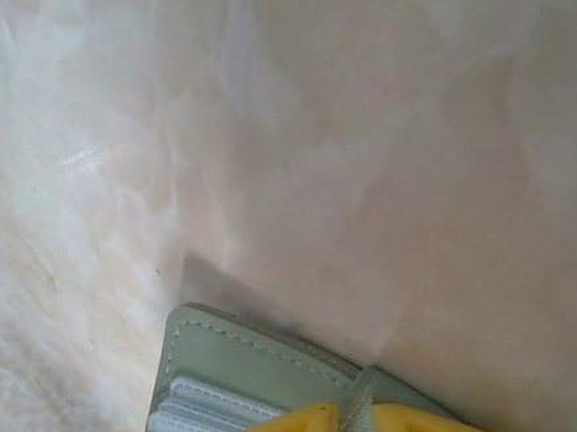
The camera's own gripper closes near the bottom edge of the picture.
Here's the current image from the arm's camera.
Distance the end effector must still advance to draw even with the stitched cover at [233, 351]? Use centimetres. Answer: 1.3 centimeters forward.
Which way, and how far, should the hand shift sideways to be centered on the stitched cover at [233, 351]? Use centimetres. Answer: I'd say 2.5 centimeters left.
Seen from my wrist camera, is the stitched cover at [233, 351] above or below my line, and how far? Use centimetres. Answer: 0.7 centimeters up in the tool frame.
